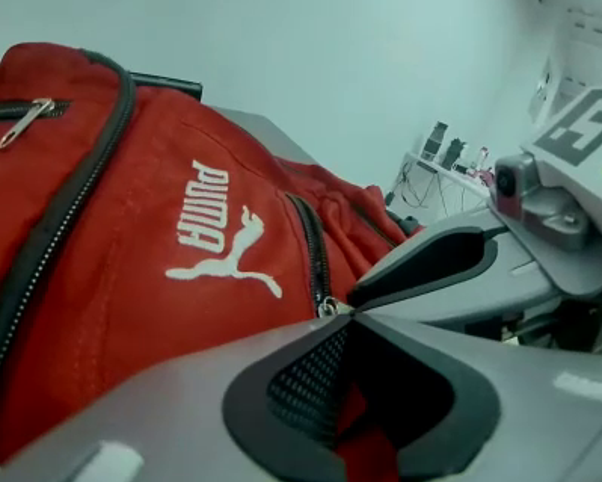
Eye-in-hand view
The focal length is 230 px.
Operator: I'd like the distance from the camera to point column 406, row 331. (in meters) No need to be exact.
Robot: The camera is 0.08 m from point column 406, row 331.
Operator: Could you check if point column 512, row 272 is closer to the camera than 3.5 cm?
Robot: no
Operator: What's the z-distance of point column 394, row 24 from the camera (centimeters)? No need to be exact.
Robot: Somewhere near 72 cm.
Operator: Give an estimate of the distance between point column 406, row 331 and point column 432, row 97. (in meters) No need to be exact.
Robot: It comes to 1.55 m.
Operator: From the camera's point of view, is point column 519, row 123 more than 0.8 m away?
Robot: yes
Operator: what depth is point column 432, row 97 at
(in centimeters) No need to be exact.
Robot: Its depth is about 108 cm.
